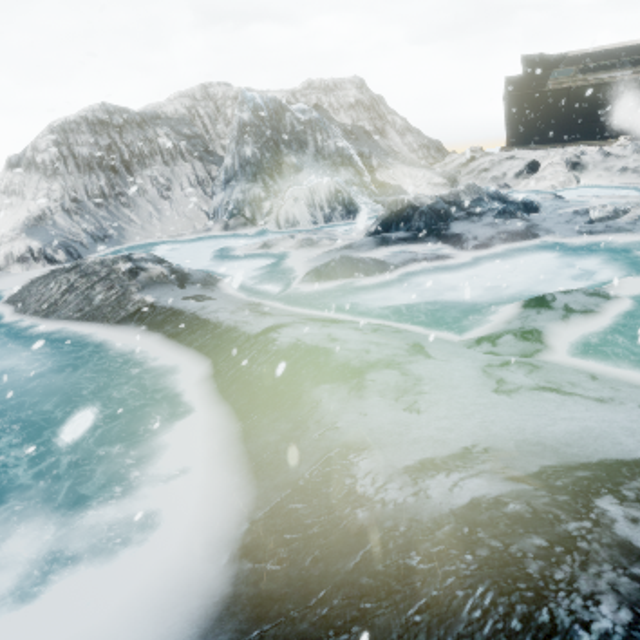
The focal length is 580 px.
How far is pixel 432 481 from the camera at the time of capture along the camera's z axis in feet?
15.0

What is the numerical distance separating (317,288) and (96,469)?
6.02 metres

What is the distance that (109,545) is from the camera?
5672 mm

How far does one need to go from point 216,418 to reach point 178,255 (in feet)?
40.4

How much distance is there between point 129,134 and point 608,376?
864 inches

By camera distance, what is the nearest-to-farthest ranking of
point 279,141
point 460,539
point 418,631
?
point 418,631 → point 460,539 → point 279,141

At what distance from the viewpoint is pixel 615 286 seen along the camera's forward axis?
9.42 meters

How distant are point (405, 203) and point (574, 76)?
16.5m

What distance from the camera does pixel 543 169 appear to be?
71.2 feet

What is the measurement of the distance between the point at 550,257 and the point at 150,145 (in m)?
17.7

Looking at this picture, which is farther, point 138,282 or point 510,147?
point 510,147

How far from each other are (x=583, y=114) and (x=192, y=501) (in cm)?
2618

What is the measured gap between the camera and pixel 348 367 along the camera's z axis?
278 inches

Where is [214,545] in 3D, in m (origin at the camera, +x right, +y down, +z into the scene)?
(-0.82, 1.75, 5.13)

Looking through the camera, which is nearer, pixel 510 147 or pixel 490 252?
pixel 490 252

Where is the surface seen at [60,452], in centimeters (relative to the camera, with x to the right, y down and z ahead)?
(-305, 149, 755)

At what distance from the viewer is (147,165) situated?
23.3 m

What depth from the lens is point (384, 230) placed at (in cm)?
1541

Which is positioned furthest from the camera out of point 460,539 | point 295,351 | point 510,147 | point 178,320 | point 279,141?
point 510,147

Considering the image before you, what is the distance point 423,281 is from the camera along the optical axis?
12.2 metres

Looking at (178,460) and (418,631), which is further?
(178,460)

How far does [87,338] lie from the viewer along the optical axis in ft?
36.5

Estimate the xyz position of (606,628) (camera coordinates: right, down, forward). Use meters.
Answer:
(1.34, 1.40, 2.86)
